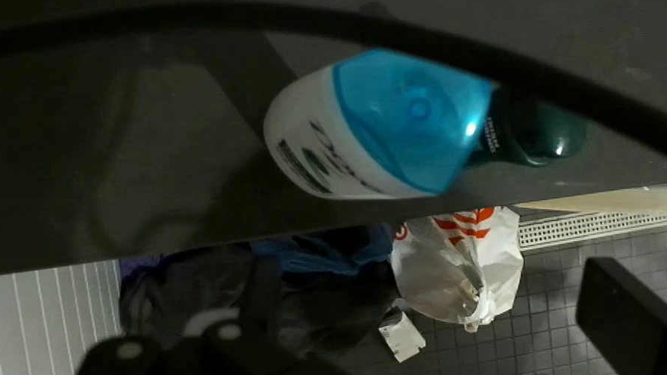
less depth (the point at <460, 139> vs the point at <345, 360>) = The point at <460, 139>
lens-to-point at <655, 314> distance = 4.9 in
the point at <249, 112> distance from lens = 14.1 in
the point at <99, 242>–the point at <345, 360> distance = 45.2 in
